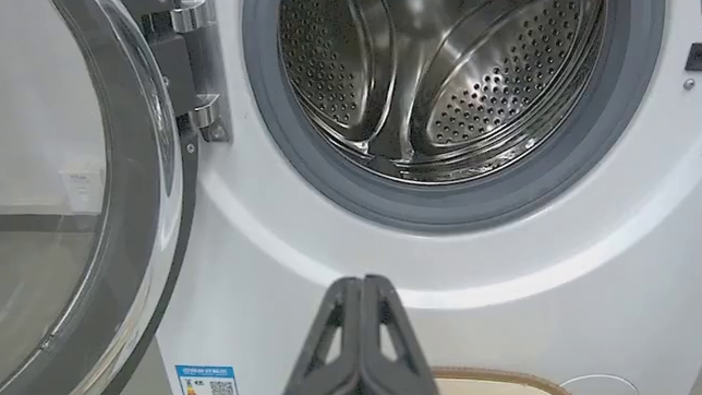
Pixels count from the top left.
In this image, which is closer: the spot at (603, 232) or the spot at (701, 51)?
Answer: spot at (701, 51)
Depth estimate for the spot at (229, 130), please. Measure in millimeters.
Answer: 489
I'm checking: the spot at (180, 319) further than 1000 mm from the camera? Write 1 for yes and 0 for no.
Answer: 0
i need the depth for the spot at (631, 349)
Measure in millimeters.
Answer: 540
